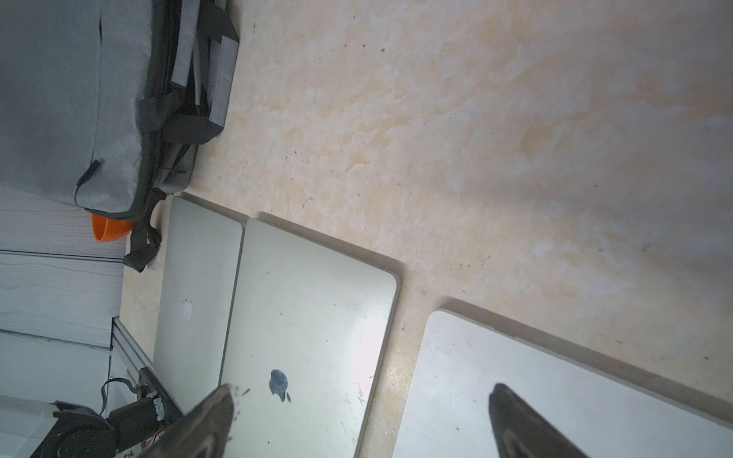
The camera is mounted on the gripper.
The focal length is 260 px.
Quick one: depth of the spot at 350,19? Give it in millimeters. 251
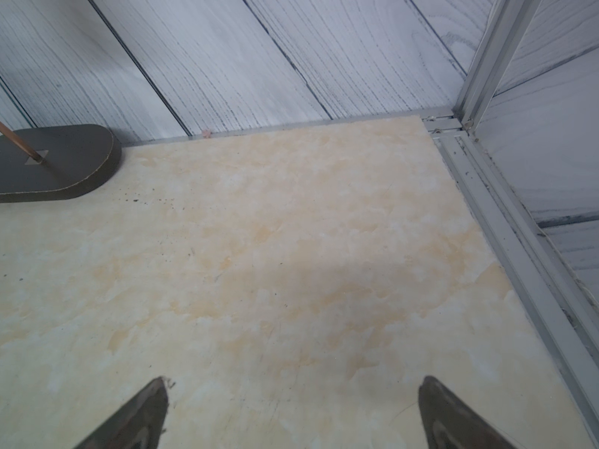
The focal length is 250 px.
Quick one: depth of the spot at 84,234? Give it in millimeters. 287
